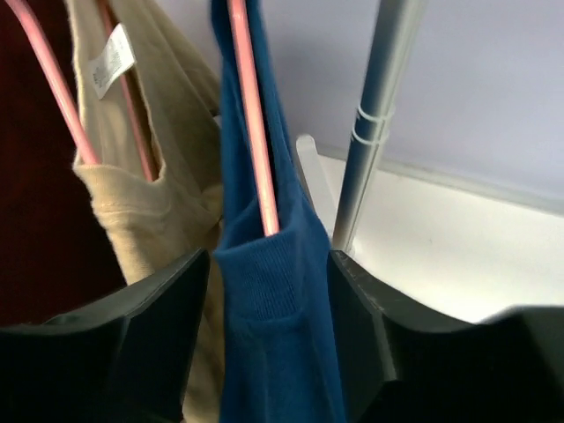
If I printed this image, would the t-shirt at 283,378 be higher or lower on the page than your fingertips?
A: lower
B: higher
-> A
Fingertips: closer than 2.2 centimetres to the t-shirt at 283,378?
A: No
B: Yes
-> A
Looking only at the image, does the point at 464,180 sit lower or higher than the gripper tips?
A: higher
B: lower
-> A
